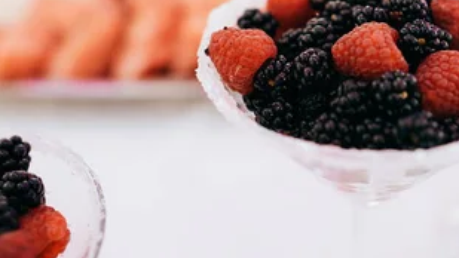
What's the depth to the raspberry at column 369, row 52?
roughly 0.30 m
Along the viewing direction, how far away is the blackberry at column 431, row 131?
roughly 0.28 m
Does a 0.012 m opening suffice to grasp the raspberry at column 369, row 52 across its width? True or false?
false
